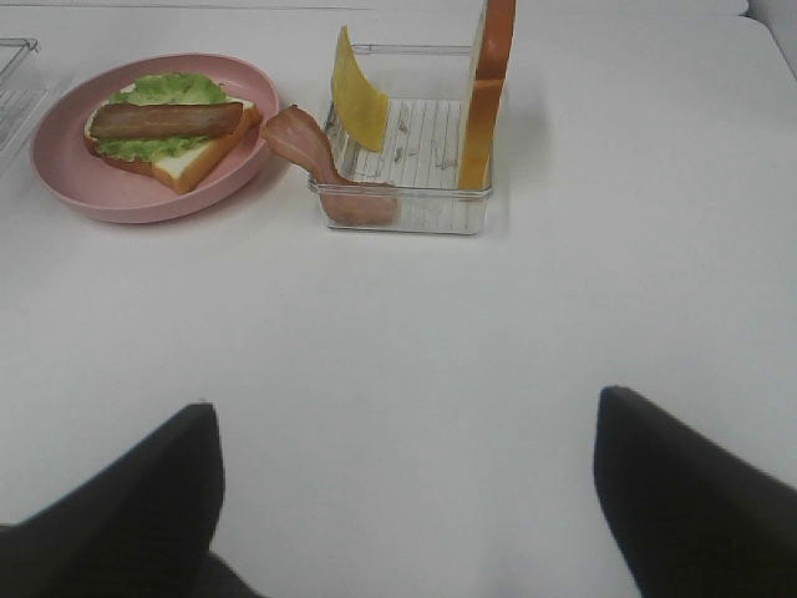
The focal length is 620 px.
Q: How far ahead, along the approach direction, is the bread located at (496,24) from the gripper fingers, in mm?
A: about 329 millimetres
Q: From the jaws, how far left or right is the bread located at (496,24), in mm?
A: 69 millimetres right
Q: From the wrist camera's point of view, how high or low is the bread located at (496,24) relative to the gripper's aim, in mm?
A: 80 millimetres up
